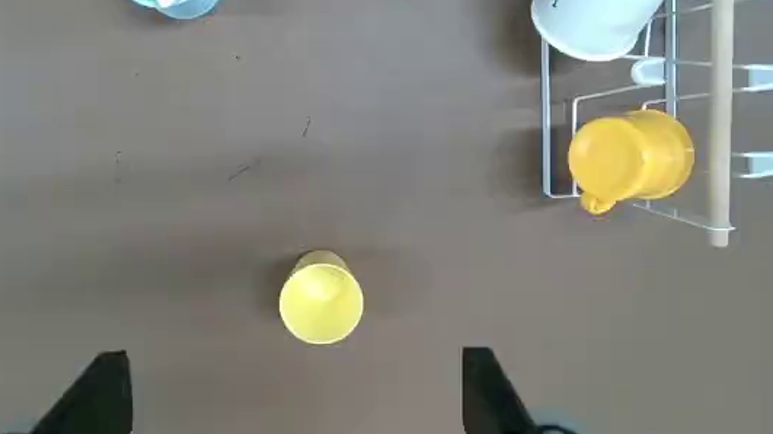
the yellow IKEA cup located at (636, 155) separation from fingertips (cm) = 35.7
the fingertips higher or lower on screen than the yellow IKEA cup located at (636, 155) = lower
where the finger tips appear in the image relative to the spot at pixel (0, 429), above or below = above
